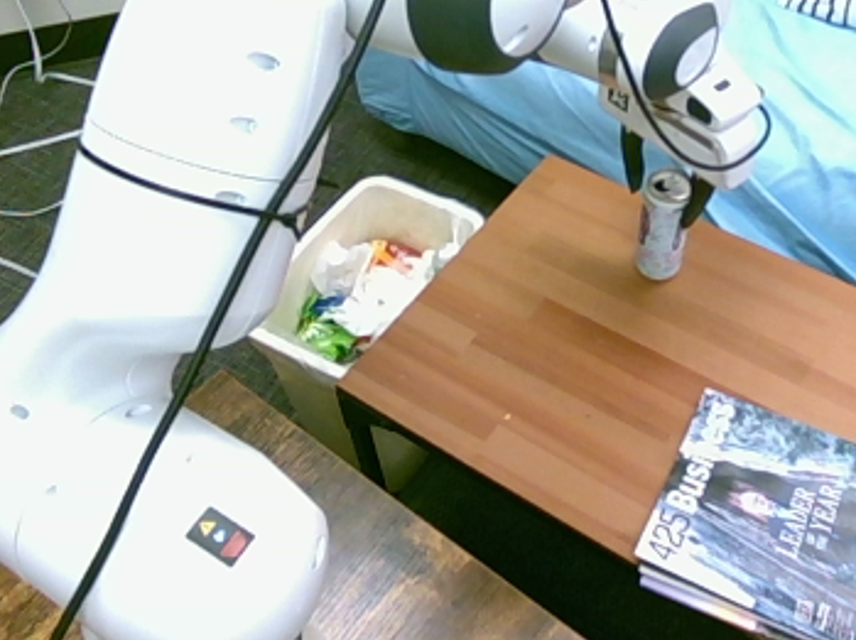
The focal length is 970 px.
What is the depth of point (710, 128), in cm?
95.2
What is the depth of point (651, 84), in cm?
84.7
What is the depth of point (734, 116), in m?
0.936
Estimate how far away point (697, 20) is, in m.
0.843
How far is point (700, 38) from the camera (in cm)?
84.8
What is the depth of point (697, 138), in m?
0.990
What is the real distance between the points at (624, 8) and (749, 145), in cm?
21.4
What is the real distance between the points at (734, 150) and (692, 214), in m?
0.128
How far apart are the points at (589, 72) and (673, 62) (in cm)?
8.1
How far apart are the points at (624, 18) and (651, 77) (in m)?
0.056
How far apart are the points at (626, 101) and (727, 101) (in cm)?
14.7
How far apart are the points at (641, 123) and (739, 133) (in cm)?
13.2
